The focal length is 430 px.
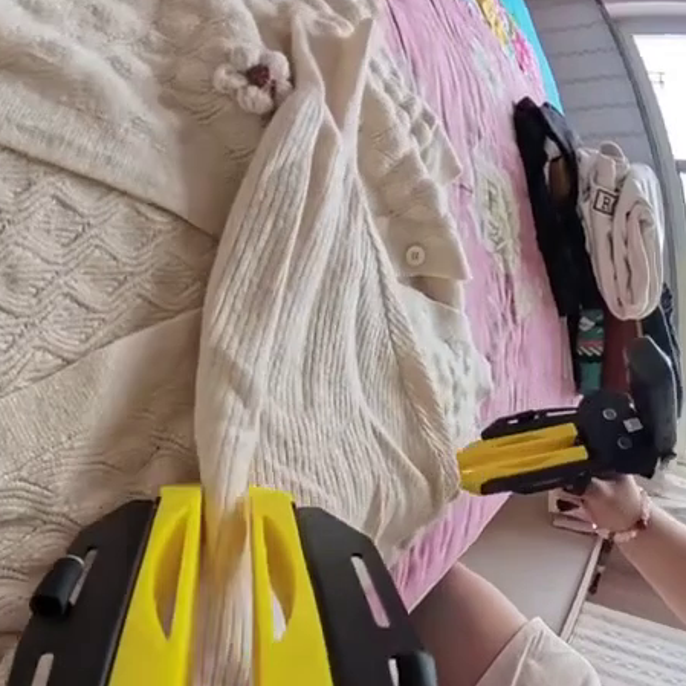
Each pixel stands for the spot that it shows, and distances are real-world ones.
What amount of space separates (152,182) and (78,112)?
0.171ft

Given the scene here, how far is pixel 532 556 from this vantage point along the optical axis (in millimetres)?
1749

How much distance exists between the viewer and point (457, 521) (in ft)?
1.606

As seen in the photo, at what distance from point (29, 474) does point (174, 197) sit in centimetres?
15.5

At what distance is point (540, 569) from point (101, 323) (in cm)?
200.9

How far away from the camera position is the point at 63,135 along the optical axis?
0.169 metres

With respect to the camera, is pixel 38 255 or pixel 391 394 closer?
pixel 38 255

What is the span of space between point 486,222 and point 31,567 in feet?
2.130

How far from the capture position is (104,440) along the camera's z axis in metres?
0.166

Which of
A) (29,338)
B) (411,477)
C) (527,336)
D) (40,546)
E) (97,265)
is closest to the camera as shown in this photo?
(40,546)

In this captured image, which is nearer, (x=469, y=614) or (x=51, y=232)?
(x=51, y=232)

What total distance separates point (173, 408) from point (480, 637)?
0.572 meters

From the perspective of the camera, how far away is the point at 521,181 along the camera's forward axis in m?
0.768

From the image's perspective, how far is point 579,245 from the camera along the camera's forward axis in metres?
0.848

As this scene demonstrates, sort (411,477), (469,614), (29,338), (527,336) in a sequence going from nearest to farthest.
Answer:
(29,338) → (411,477) → (469,614) → (527,336)

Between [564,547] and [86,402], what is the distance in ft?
7.151

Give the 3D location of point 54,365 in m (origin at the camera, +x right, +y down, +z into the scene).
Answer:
(-0.123, 0.003, 0.160)

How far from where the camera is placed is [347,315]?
0.879ft

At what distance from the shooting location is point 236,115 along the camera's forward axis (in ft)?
0.744

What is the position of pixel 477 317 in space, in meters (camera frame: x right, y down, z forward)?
(0.165, -0.038, 0.538)

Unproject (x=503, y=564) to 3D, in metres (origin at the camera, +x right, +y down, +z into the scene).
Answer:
(0.772, 0.915, 1.722)

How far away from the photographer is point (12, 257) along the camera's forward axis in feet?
0.504

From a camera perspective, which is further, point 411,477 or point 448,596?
point 448,596
